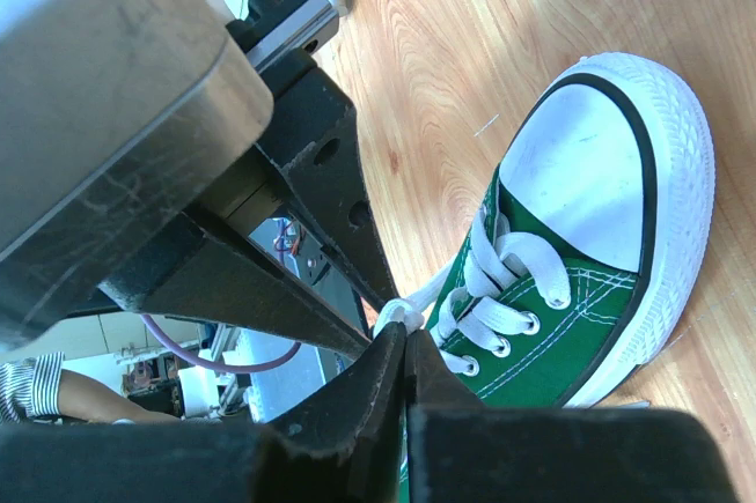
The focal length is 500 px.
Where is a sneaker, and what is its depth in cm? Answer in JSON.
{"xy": [559, 294], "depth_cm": 17.5}
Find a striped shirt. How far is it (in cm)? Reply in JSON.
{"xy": [14, 398], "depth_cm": 91.1}
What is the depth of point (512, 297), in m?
0.191
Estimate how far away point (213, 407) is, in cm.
106.0
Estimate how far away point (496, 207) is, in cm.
19.4
